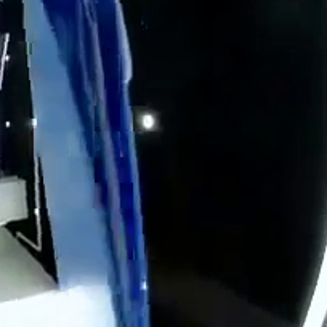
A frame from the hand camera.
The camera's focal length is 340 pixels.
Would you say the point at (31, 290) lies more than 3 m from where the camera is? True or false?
true
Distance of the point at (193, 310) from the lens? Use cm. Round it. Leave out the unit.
296
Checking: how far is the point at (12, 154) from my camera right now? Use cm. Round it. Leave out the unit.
614
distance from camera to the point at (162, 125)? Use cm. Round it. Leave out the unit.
317
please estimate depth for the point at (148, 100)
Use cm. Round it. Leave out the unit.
328
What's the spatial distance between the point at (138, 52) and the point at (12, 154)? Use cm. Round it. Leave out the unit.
399
